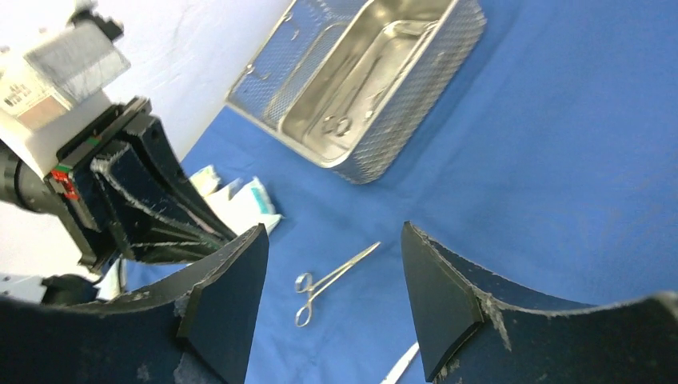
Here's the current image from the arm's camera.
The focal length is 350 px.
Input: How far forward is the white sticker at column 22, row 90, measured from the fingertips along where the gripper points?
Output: about 0.046 meters
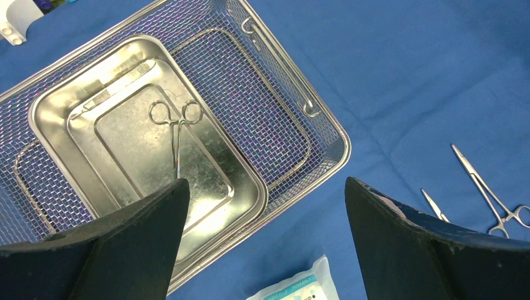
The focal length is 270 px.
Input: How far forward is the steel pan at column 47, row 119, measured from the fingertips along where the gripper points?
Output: about 0.131 meters
